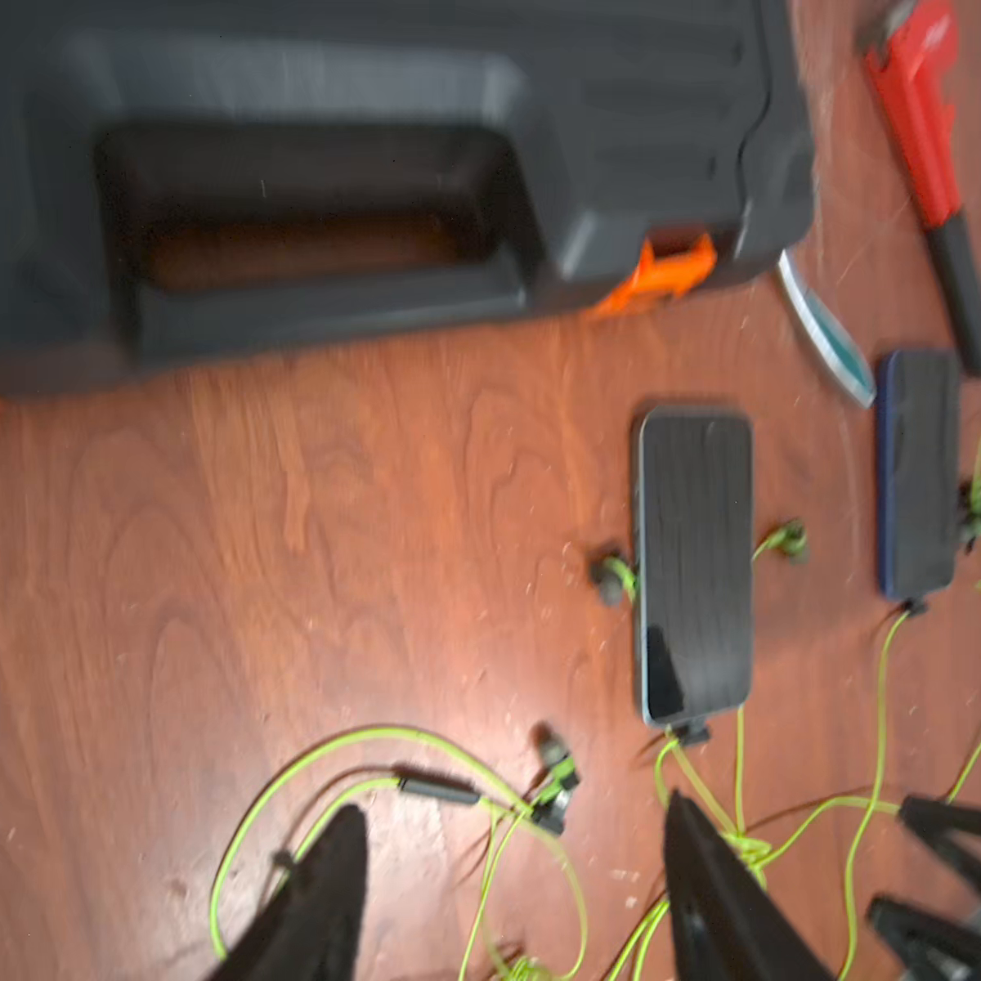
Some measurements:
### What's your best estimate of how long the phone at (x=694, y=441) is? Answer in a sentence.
I'd say 6 inches.

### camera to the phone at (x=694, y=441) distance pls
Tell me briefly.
11 inches from the camera.

